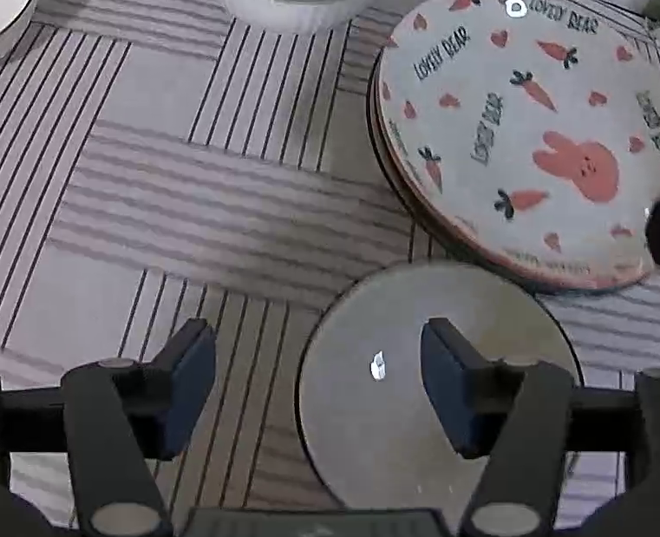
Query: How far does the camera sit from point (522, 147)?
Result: 35 cm
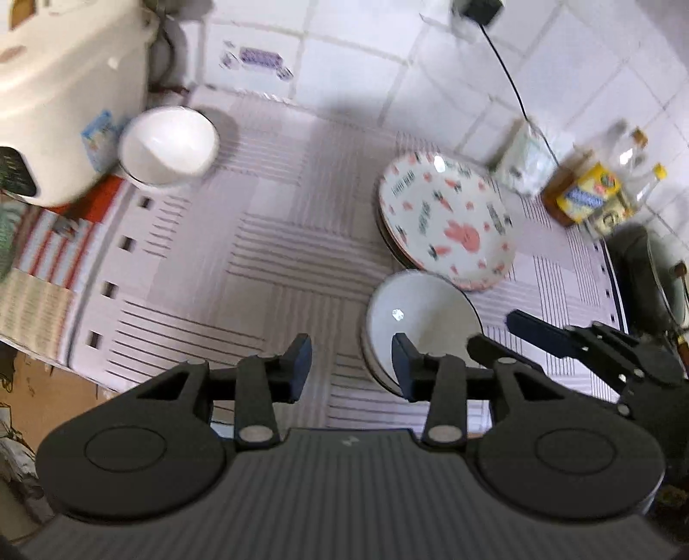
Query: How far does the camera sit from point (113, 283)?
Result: 28 cm
